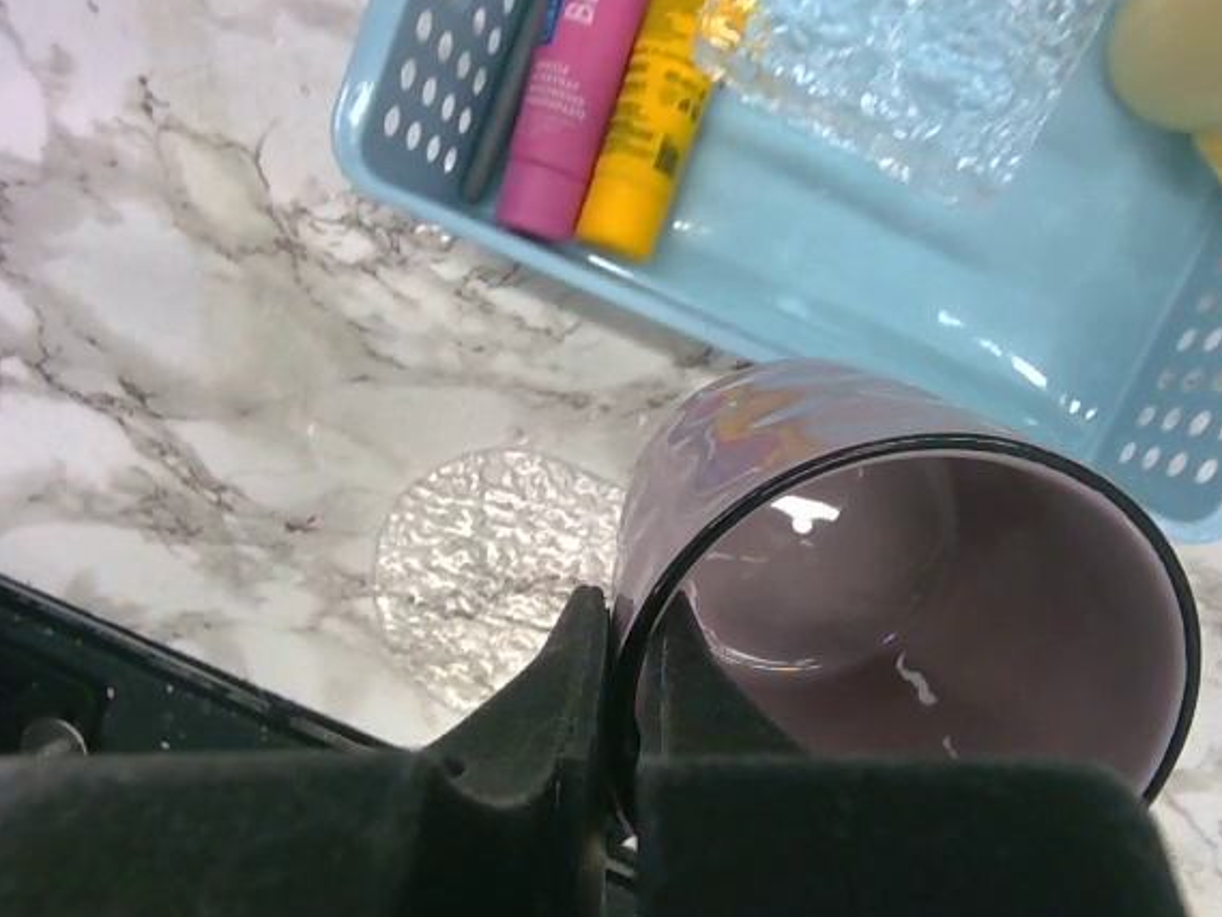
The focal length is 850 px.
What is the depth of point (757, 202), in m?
0.32
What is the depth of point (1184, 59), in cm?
24.8
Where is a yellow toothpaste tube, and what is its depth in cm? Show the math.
Position in the image: (660, 106)
Edge pixels: (618, 101), (696, 126)
Size in pixels = sqrt((696 - 618)^2 + (126 - 101)^2) = 82 px
Real size ≈ 2.8 cm
Distance from the camera = focal length * real size / size in pixels = 850 * 2.8 / 82 = 29.0 cm
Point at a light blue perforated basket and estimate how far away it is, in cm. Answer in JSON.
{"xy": [1085, 310], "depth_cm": 31.8}
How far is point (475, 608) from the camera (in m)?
0.35
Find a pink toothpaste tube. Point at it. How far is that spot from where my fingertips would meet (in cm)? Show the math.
Where the fingertips would meet: at (641, 610), depth ≈ 14.9 cm
Pink toothpaste tube: at (593, 16), depth ≈ 28.0 cm
Forward = object depth - fingertip depth = 28.0 - 14.9 = 13.1 cm
Right of the fingertips ≈ -2.1 cm
Down from the fingertips ≈ -18.2 cm
Distance = sqrt(forward^2 + right^2 + down^2) = sqrt(13.1^2 + (-2.1)^2 + (-18.2)^2) = 22.5 cm
